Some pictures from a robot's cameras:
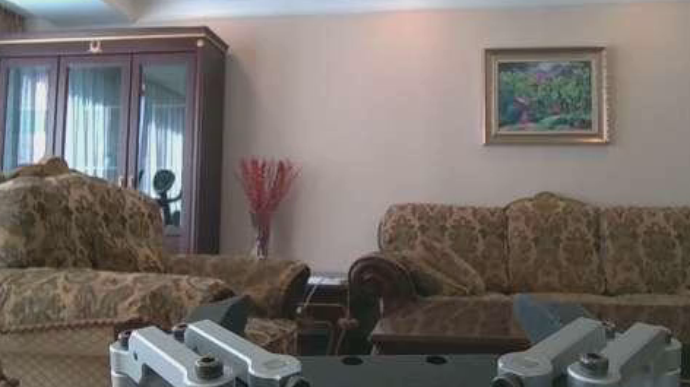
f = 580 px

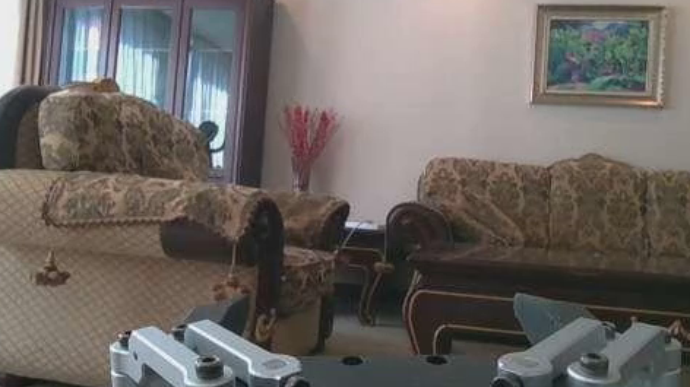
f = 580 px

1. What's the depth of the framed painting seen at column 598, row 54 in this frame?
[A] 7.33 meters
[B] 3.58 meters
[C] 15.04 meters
[B]
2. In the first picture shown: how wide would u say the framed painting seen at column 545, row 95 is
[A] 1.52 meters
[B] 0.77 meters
[B]
